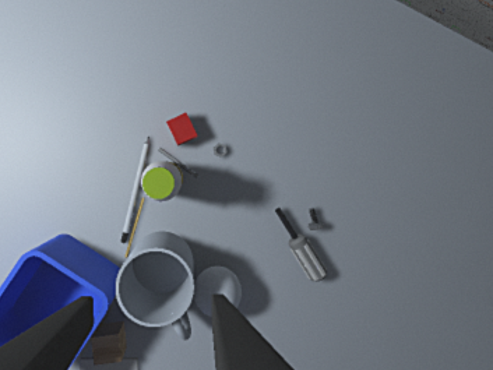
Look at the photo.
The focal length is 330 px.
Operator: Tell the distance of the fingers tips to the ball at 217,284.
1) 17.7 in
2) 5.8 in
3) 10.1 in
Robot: 3)
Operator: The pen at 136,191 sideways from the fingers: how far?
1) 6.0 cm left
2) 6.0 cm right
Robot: 1)
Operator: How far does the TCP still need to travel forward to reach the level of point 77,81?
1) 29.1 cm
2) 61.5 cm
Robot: 1)
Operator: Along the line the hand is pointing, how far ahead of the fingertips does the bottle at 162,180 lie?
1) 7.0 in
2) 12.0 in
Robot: 1)
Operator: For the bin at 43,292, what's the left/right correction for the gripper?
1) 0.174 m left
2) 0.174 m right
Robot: 1)
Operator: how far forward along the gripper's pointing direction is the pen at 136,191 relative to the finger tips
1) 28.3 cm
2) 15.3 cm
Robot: 1)
